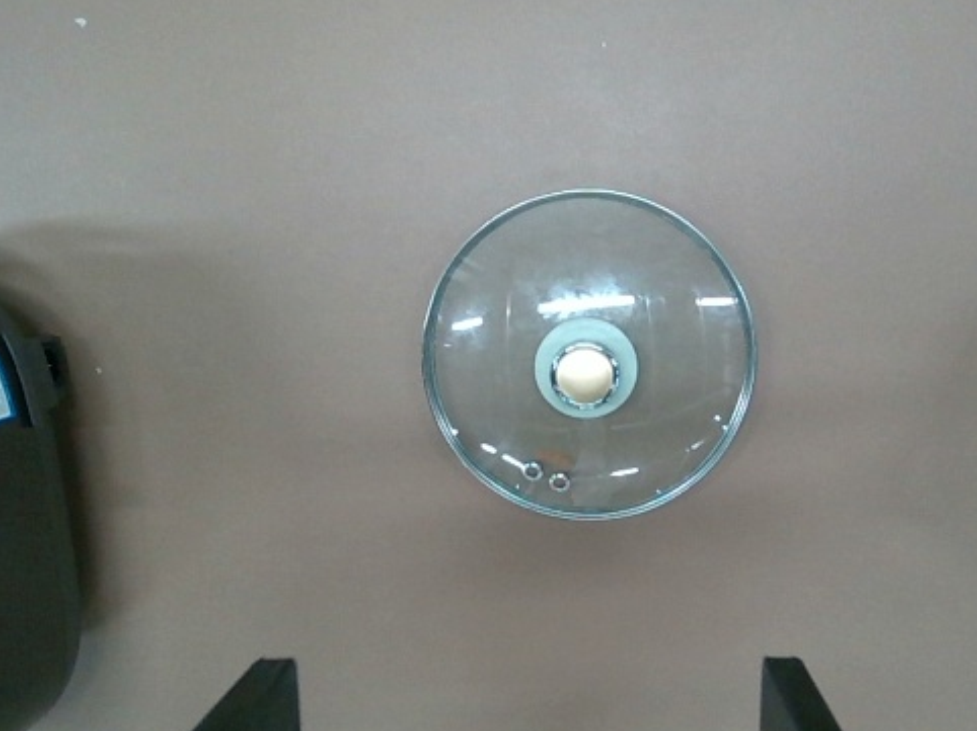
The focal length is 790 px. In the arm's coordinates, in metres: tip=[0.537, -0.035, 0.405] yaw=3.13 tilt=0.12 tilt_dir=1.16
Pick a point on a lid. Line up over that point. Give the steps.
Lid: at (590, 339)
Going straight down, the gripper lands at: (591, 363)
Offset right in the picture ≈ -0.001 m
Offset up in the picture ≈ 0.013 m
Picture right, in the arm's axes = (cos(yaw), sin(yaw)) = (cos(3.13), sin(3.13)) = (-1.000, 0.012)
Picture up, in the arm's axes = (-sin(yaw), cos(yaw)) = (-0.012, -1.000)
Move = offset right · picture right + offset up · picture up = -0.001 · (-1.000, 0.012) + 0.013 · (-0.012, -1.000) = (0.001, -0.013) m
Goal = tip + move = (0.537, -0.035) + (0.001, -0.013) = (0.538, -0.048) m
Distance to move = √(0.001² + (-0.013)²) = 0.013 m
Lined up to begin with (within 0.02 m)? 0.013 < 0.02, so yes
